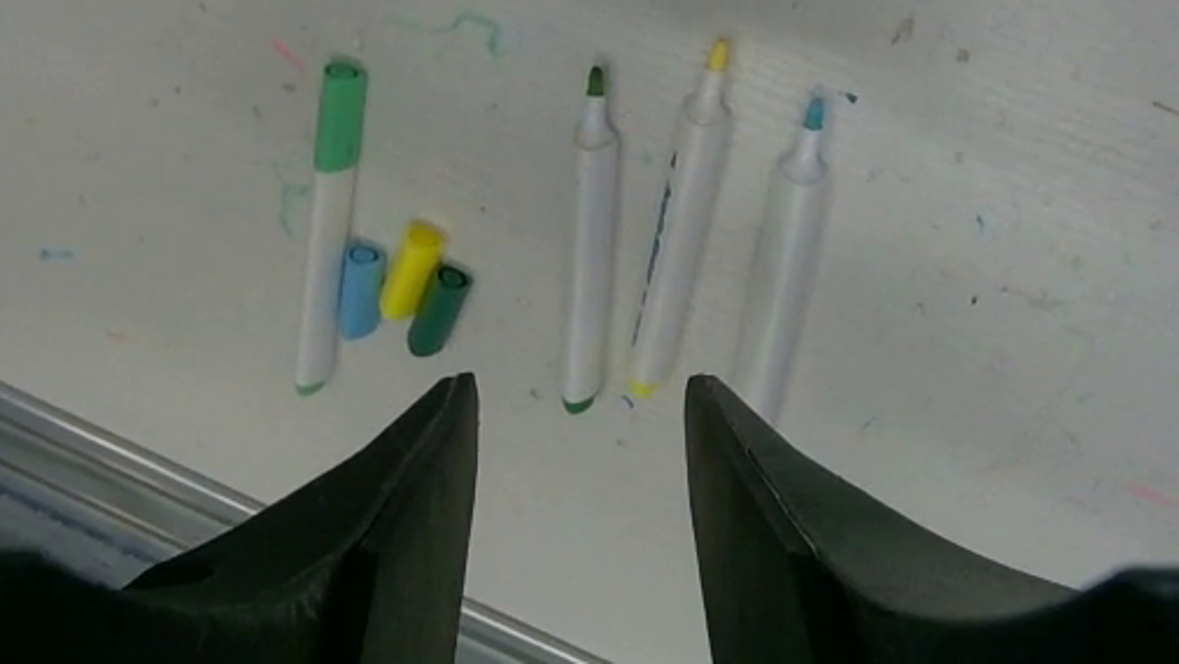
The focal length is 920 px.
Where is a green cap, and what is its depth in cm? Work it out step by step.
Location: (343, 89)
Edges: (335, 170), (346, 61)
Apparent span = √((346 - 335)² + (170 - 61)²) = 110 px
Real span ≈ 3.3 cm
Depth = focal length · real span / apparent span = 920 · 3.3 / 110 = 27.6 cm
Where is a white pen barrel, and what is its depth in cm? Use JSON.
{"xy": [332, 189], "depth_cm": 28.0}
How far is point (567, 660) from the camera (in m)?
0.357
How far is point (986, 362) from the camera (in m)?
0.249
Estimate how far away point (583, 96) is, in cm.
24.5
